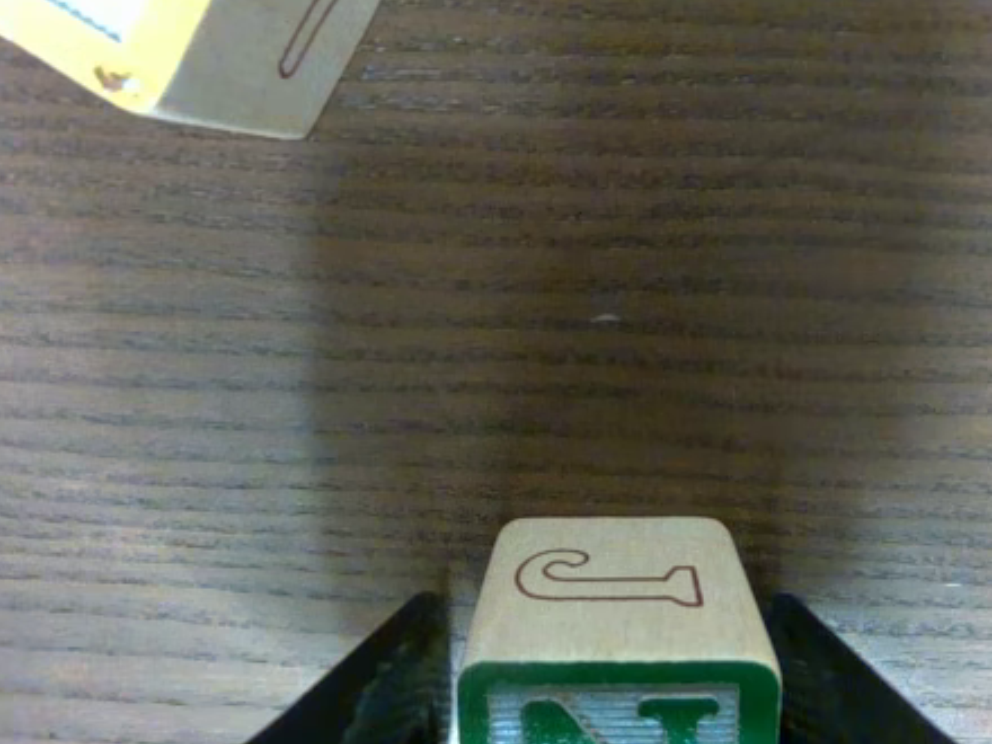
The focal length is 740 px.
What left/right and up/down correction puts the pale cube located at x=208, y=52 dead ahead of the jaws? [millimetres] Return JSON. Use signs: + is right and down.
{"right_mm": -29, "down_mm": -70}
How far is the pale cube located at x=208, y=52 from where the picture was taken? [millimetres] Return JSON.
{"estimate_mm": 56}
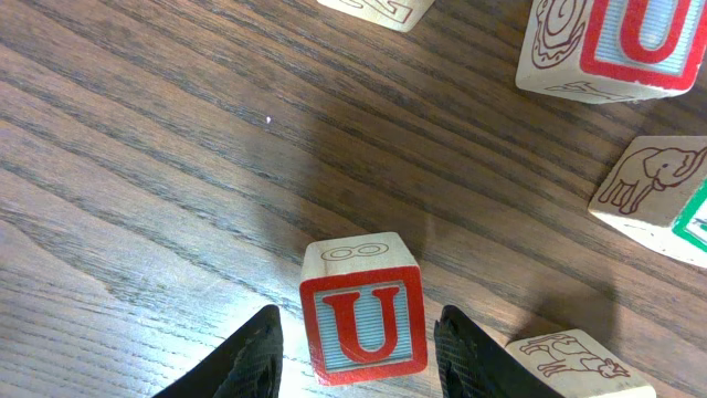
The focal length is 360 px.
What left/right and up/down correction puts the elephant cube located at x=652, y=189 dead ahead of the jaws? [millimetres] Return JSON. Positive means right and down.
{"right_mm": 85, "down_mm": -30}
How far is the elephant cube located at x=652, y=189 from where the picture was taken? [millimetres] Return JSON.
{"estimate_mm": 101}
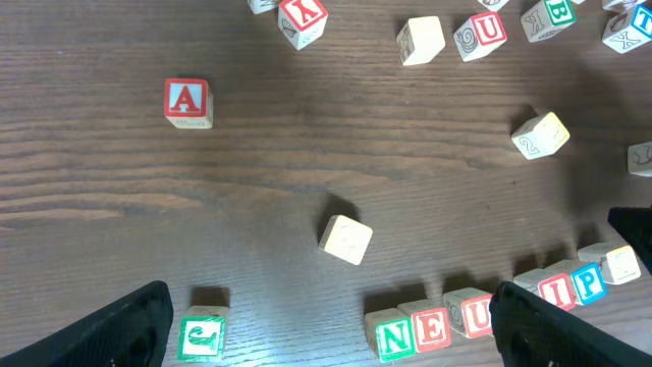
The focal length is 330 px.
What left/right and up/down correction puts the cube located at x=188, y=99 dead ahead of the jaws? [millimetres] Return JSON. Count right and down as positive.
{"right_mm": -102, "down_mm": -22}
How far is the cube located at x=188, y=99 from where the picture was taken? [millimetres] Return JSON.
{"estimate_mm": 241}
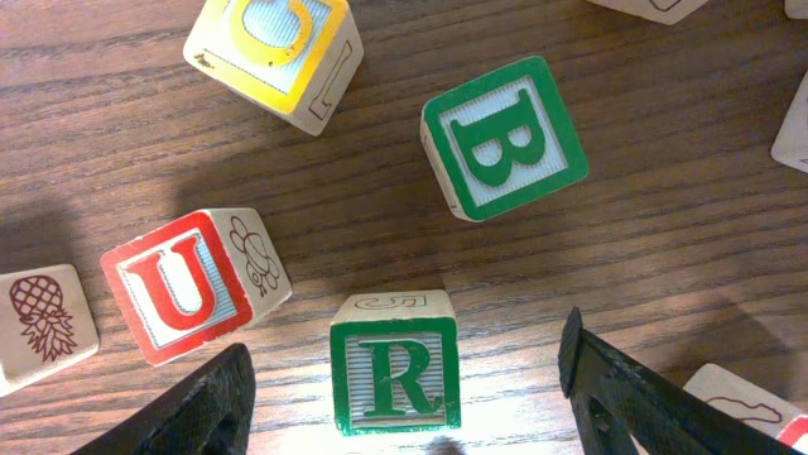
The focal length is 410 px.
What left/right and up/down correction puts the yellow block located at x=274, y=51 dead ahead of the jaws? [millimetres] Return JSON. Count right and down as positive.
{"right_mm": -29, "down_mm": -69}
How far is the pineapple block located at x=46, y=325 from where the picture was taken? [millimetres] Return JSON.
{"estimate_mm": 113}
